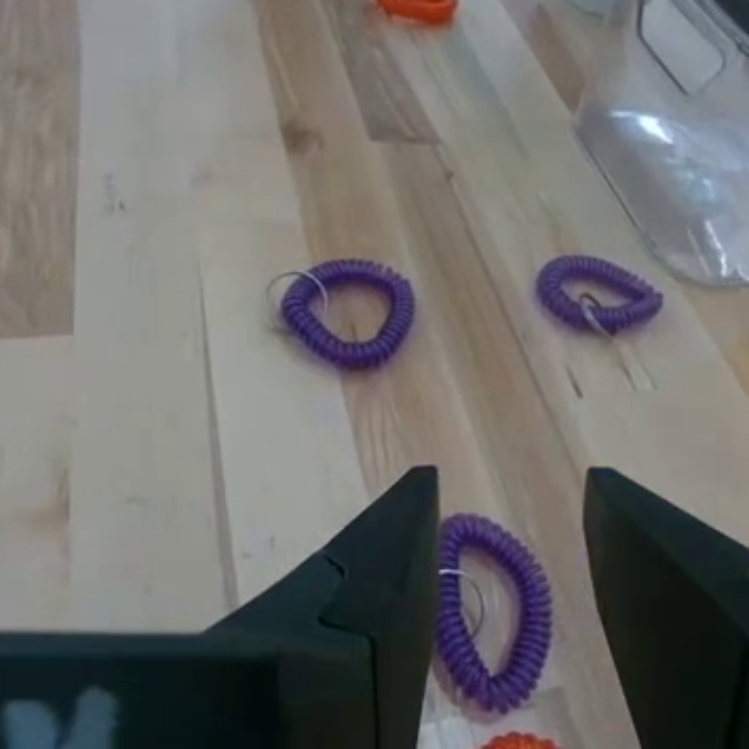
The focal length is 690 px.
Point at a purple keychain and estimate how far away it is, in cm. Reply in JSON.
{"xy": [471, 530], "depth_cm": 21.4}
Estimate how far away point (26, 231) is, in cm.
25.0
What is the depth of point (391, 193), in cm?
31.5
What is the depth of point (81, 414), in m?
0.212
